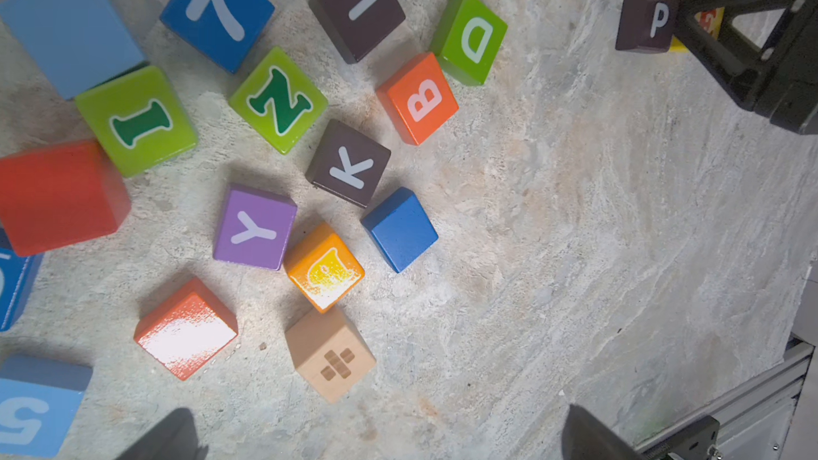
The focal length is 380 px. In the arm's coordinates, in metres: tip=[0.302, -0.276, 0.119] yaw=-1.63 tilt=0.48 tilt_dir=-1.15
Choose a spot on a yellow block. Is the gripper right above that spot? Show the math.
Yellow block: pixel (710, 19)
Spot straight below the gripper: (300, 276)
Error right in the picture ≈ 0.261 m
Error up in the picture ≈ 0.118 m
Picture right, in the arm's axes = (cos(yaw), sin(yaw)) = (cos(-1.63), sin(-1.63)) = (-0.059, -0.998)
Picture up, in the arm's axes = (-sin(yaw), cos(yaw)) = (0.998, -0.059)
Move = error right · picture right + error up · picture up = 0.261 · (-0.059, -0.998) + 0.118 · (0.998, -0.059) = (0.102, -0.267) m
Target = tip + move = (0.302, -0.276) + (0.102, -0.267) = (0.404, -0.543) m
Length of the move = √(0.102² + (-0.267)²) = 0.286 m
Lined up (within 0.02 m)? 0.286 ≥ 0.02, so no
